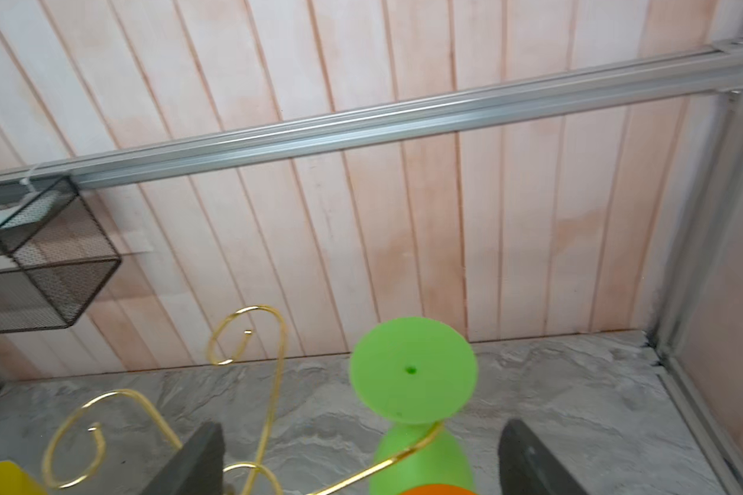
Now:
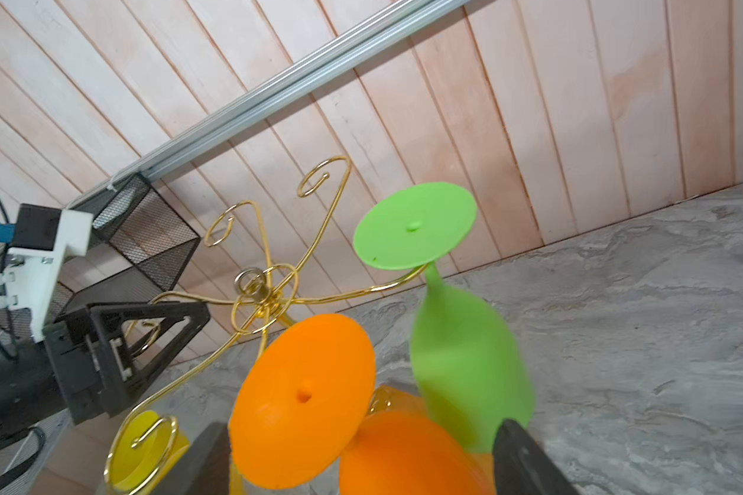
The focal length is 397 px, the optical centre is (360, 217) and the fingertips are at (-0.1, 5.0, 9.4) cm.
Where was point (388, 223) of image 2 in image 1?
[387, 358]
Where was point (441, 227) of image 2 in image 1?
[445, 379]
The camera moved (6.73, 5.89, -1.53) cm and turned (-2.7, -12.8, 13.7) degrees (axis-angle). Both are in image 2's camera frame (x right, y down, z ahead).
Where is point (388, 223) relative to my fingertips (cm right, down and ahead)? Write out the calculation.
In image 1: (387, 358)
Lens distortion: small
With the camera's turn undone = (387, 358) rotated by (2.7, 12.8, -13.7) degrees = (509, 322)
Shift in x = 509 - 388 = 121 px
Pixels from centre = 509 - 360 = 149 px
Depth = (focal length * move right - pixels from centre * move ahead) / shift = (397 * 6.73 - 149 * (-1.53)) / 121 = (2671.81 - (-227.97)) / 121 = 2899.78 / 121 = 24.0 cm
Right of the camera = (x - centre x) * depth / focal length = (388 - 360) * 24.0 / 397 = 1.7 cm
Down from the camera = (y - centre y) * depth / focal length = (223 - 217) * 24.0 / 397 = 0.4 cm
Offset = (right, down, depth) - fingertips = (1.7, 0.4, 24.0) - (-0.1, 5.0, 9.4) = (1.8, -4.6, 14.6) cm
If I closed now, would that point be between the fingertips? no
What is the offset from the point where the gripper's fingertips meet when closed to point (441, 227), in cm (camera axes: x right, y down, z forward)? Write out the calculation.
In image 1: (445, 379)
Lens distortion: small
With the camera's turn undone = (445, 379) rotated by (2.7, 12.8, -13.7) degrees = (579, 334)
Shift in x = 579 - 441 = 138 px
Pixels from centre = 579 - 360 = 219 px
Depth = (focal length * move right - pixels from centre * move ahead) / shift = (397 * 6.73 - 219 * (-1.53)) / 138 = (2671.81 - (-335.07)) / 138 = 3006.88 / 138 = 21.8 cm
Right of the camera = (x - centre x) * depth / focal length = (441 - 360) * 21.8 / 397 = 4.4 cm
Down from the camera = (y - centre y) * depth / focal length = (227 - 217) * 21.8 / 397 = 0.5 cm
Offset = (right, down, depth) - fingertips = (4.4, 0.5, 21.8) - (-0.1, 5.0, 9.4) = (4.5, -4.5, 12.4) cm
If I closed now, would that point be between the fingertips? no
